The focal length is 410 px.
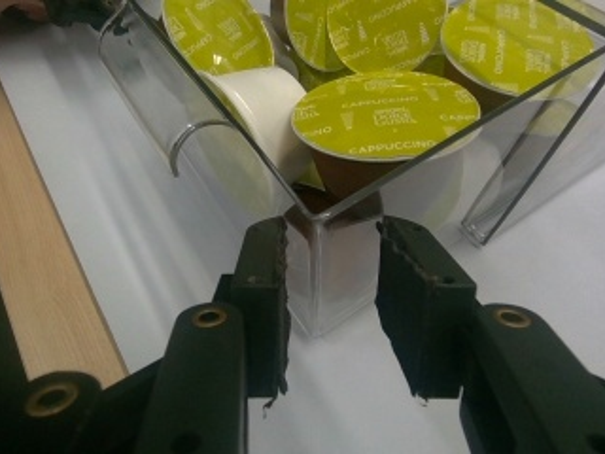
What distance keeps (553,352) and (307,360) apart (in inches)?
4.82

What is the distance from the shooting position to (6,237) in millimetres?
230

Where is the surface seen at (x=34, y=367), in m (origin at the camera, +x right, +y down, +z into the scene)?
(-0.121, 0.064, 0.183)

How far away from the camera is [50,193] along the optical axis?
22.4 cm

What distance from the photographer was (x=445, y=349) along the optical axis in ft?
0.249

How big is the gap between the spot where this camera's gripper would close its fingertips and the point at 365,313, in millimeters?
80

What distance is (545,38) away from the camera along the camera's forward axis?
0.136 metres

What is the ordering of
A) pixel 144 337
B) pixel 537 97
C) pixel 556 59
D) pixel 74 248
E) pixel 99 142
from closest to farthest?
pixel 537 97 < pixel 556 59 < pixel 144 337 < pixel 74 248 < pixel 99 142

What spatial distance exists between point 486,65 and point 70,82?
0.258 meters

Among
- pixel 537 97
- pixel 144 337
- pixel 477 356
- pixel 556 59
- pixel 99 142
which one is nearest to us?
pixel 477 356

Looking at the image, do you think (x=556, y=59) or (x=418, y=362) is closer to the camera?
(x=418, y=362)

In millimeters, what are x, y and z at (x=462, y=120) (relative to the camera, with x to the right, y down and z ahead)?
(43, -29, 112)

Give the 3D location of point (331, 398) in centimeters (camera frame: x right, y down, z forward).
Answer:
(1.2, 6.9, 16.5)

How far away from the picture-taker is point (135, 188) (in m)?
0.223

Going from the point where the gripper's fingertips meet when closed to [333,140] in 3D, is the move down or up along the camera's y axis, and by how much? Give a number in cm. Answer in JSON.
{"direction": "up", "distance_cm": 3.0}

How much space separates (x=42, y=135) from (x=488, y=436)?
10.84 inches

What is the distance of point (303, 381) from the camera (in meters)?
0.168

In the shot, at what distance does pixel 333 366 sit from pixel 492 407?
11.4 centimetres

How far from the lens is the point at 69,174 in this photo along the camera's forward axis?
0.229 metres

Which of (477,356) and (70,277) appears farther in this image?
(70,277)

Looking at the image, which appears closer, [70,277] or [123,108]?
[70,277]

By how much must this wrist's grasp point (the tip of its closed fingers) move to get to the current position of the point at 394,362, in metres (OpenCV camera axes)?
(0.031, 0.050, 0.059)

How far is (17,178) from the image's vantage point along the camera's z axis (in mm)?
252

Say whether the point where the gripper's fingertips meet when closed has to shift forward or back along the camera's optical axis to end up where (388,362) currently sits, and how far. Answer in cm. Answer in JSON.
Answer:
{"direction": "forward", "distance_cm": 5.9}

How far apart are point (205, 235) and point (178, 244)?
0.014m

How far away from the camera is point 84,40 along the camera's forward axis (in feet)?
0.972

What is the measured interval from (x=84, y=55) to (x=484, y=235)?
0.286 meters
